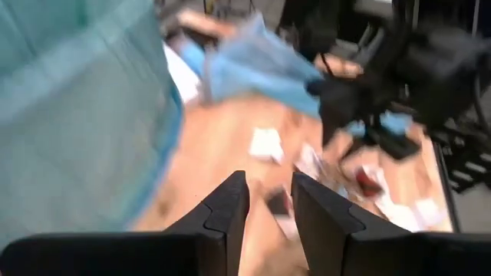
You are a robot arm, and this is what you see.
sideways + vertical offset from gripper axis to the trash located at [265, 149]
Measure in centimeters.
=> 2.4 cm to the right, then 13.3 cm down
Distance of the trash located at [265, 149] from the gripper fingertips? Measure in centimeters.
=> about 39.2 cm
